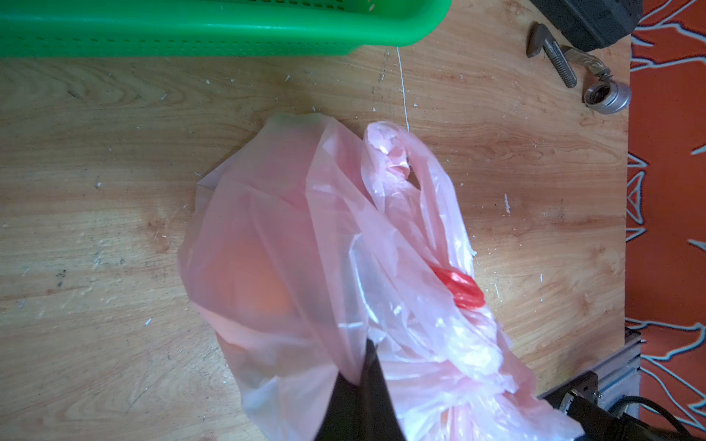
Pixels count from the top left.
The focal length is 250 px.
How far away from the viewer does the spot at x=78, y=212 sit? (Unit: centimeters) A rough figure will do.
17

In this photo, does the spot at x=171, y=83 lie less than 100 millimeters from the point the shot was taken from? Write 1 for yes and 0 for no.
0

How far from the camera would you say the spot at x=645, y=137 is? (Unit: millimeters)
543

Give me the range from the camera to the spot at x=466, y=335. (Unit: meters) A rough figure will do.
0.10

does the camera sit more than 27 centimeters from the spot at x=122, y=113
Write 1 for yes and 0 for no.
0

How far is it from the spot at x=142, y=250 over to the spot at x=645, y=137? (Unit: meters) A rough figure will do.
0.89

